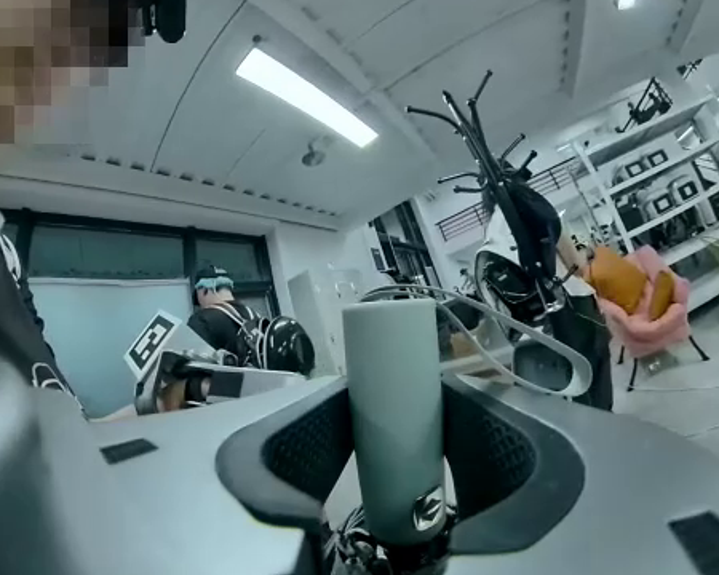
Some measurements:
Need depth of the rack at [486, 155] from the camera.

56.2 centimetres

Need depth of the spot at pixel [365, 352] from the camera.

8.5 centimetres

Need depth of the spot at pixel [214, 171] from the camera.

215.6 centimetres

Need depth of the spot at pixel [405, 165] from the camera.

290.0 centimetres

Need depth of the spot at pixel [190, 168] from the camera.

199.5 centimetres

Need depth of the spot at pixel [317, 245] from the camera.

352.3 centimetres

